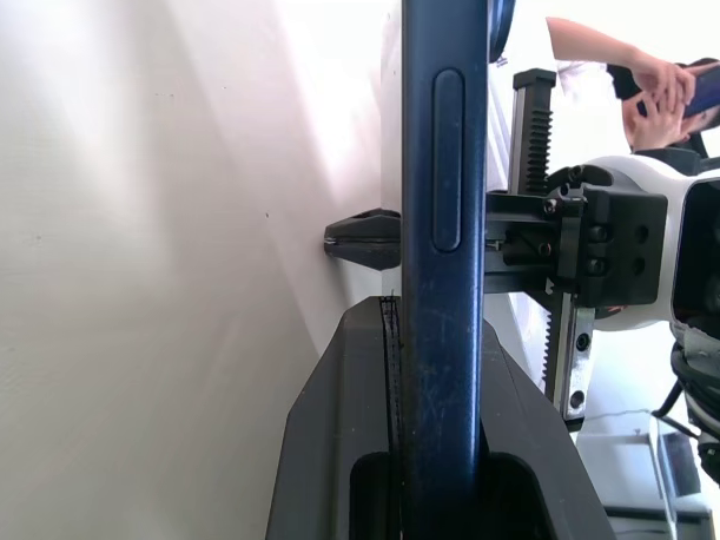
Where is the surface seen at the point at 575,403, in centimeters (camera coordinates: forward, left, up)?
(15.7, -7.4, -4.6)

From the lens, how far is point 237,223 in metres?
0.10

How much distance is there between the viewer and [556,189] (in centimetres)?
16.6

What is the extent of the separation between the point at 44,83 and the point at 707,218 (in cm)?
15.7

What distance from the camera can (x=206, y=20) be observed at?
0.11 metres

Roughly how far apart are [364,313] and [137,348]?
40mm

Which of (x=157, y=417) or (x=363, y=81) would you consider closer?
(x=157, y=417)

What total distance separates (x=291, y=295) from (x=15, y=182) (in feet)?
0.20

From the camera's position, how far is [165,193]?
0.300 feet

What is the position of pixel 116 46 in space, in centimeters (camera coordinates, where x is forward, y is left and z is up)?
(8.9, 4.8, 4.4)

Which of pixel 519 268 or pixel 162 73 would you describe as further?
pixel 519 268

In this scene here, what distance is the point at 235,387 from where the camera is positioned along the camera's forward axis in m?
0.09

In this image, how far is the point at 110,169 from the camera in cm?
8.3

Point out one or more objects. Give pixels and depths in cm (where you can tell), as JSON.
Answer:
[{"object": "phone", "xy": [442, 219], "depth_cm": 5.7}, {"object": "person", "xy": [643, 83]}]

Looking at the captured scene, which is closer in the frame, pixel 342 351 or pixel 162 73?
pixel 342 351

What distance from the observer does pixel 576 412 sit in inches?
6.09

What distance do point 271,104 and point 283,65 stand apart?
0.057ft

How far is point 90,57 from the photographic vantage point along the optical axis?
8.4 cm
